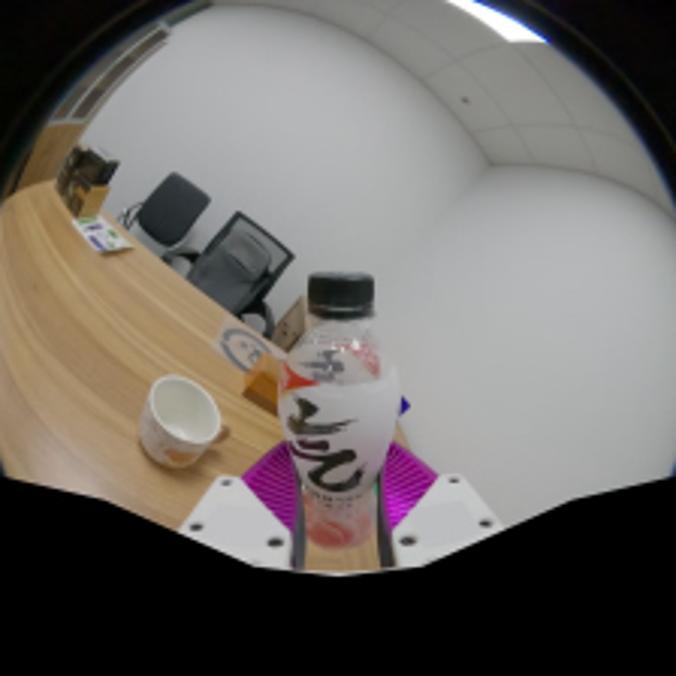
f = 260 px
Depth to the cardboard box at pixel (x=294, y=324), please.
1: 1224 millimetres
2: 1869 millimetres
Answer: 1
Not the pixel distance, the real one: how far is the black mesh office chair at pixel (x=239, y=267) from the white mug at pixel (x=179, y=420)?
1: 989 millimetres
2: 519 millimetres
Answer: 1
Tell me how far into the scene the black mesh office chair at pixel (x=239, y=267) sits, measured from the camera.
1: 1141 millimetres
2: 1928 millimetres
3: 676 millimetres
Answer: 1
